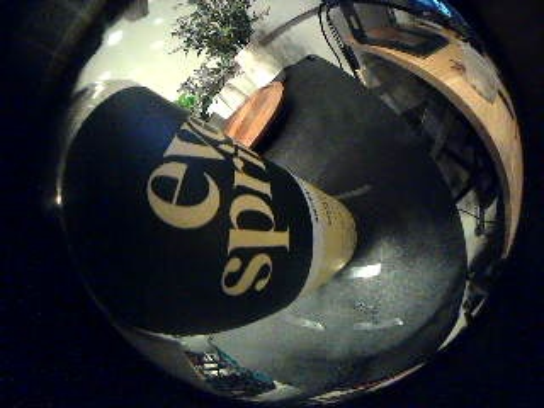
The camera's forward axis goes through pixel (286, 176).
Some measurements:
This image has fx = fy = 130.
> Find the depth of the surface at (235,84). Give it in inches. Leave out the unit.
17.1
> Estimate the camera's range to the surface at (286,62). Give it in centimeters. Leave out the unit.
42.9
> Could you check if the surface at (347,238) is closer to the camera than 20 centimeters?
yes
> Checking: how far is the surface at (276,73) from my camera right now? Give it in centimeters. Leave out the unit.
30.5
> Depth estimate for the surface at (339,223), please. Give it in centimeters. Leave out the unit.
8.3
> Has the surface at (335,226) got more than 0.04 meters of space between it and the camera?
yes
